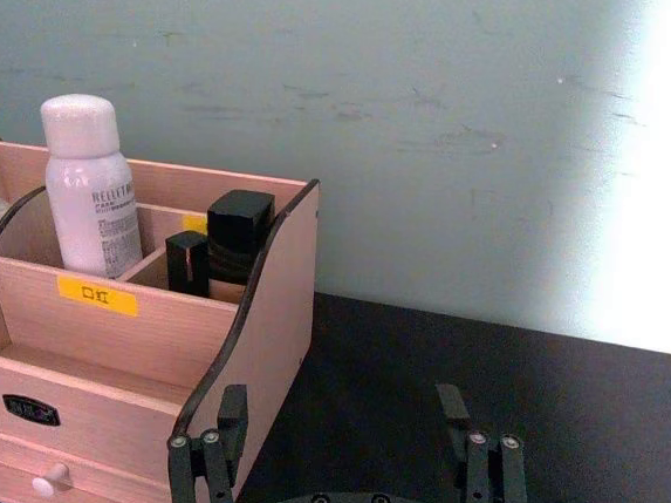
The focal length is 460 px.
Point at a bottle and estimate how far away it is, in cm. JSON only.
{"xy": [89, 176], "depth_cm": 24.0}
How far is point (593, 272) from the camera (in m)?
0.387
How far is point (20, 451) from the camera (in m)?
0.238
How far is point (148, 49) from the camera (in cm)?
40.1
